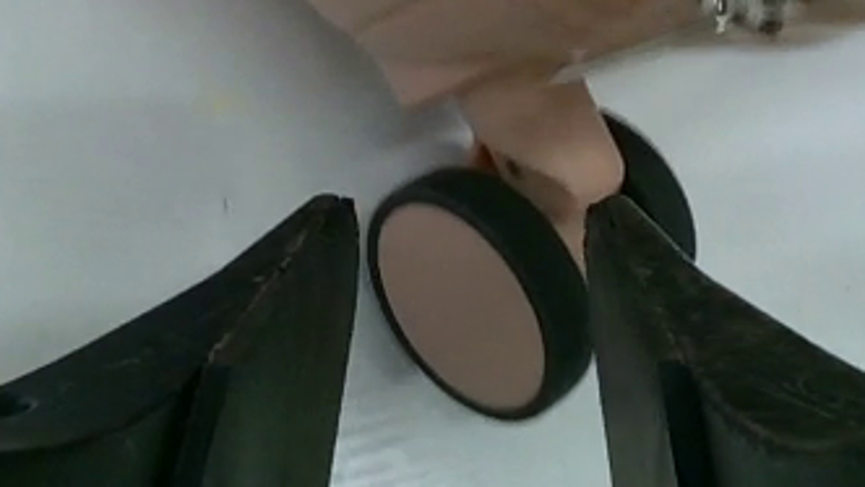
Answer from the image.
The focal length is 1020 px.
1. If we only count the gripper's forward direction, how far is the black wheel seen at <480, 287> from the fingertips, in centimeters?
1.4 centimeters
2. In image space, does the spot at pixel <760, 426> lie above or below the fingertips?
below
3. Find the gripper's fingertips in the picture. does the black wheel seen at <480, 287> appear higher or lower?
lower
